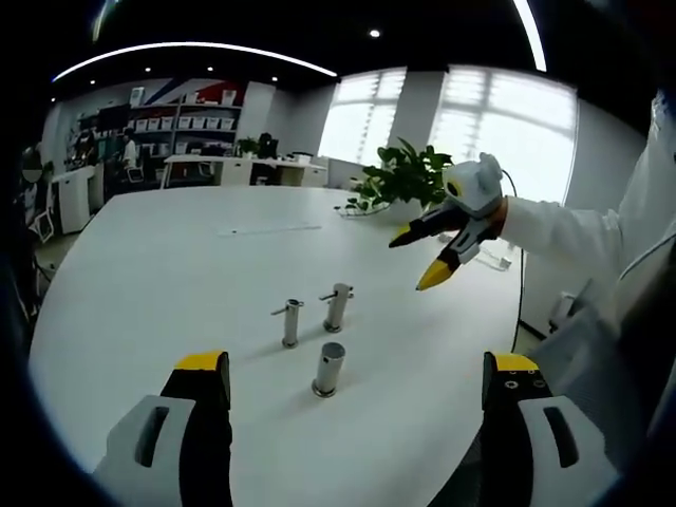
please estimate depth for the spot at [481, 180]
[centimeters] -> It's about 23.0 centimeters away.
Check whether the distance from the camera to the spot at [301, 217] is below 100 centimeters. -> yes
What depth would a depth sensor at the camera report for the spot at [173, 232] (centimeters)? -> Around 39.8 centimeters.
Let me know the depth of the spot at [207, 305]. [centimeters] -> 25.6 centimeters, roughly.
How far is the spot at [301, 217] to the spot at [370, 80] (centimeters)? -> About 388.4 centimeters.
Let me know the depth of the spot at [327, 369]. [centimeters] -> The spot at [327, 369] sits about 17.6 centimeters away.
